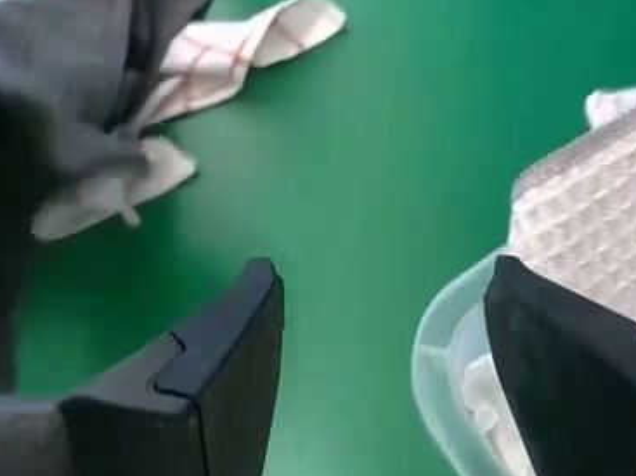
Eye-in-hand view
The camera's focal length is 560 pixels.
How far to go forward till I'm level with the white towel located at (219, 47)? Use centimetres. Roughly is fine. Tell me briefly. Approx. 34cm.
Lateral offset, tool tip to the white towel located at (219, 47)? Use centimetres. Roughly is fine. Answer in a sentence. I'd say 10cm to the left.
